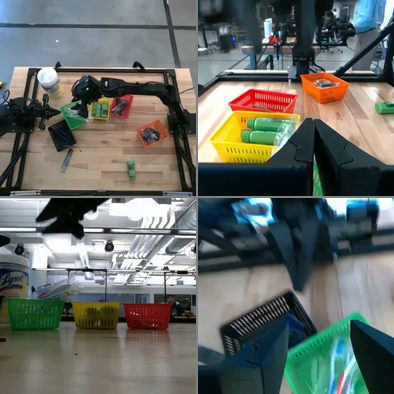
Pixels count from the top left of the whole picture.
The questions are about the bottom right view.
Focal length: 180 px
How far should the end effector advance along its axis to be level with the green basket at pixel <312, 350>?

13.6 cm

